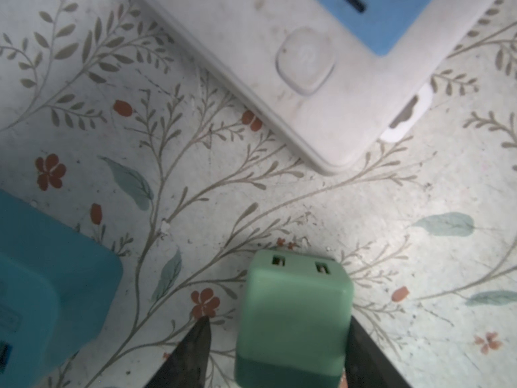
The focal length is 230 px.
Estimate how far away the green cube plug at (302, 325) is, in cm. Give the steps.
Physical size: about 3.9 cm
Edges: (240, 317), (348, 332)
Size in pixels = sqrt((348 - 240)^2 + (332 - 317)^2) = 109 px
Depth = focal length * physical size / size in pixels = 230 * 3.9 / 109 = 8.2 cm
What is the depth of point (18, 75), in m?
0.11
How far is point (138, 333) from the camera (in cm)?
11.5
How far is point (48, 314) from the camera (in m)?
0.08
